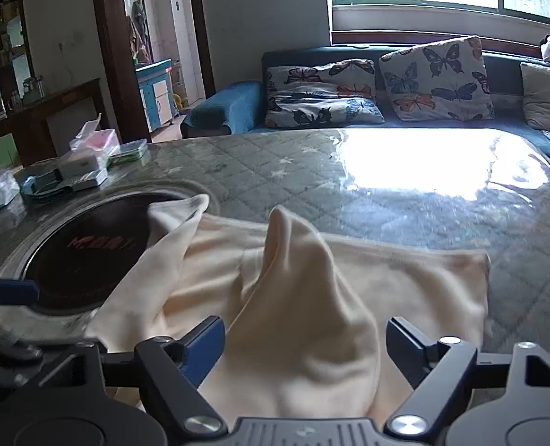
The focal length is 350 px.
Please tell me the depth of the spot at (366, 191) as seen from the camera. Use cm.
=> 39.6
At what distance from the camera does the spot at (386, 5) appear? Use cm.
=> 217.7
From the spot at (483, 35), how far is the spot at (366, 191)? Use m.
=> 2.654
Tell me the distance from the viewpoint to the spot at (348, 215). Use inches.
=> 14.0
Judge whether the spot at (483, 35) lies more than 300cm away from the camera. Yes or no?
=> No.
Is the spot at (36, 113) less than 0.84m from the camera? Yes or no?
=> No.
